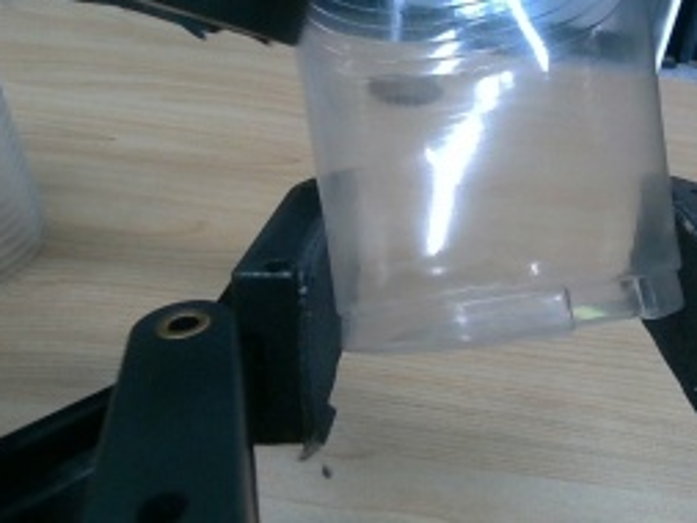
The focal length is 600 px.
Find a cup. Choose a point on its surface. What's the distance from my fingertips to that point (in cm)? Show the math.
Where the fingertips would meet: pixel (484, 226), depth ≈ 11.2 cm
Cup: pixel (489, 111), depth ≈ 7.6 cm
Forward = object depth − fingertip depth = 7.6 − 11.2 = -3.6 cm
Right of the fingertips ≈ -0.2 cm
Down from the fingertips ≈ -1.7 cm
Straight-line distance = √(forward² + right² + down²) = √((-3.6)² + (-0.2)² + (-1.7)²) = 4.0 cm
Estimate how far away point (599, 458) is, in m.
0.187
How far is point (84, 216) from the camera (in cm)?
25.9
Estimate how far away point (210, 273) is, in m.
0.237
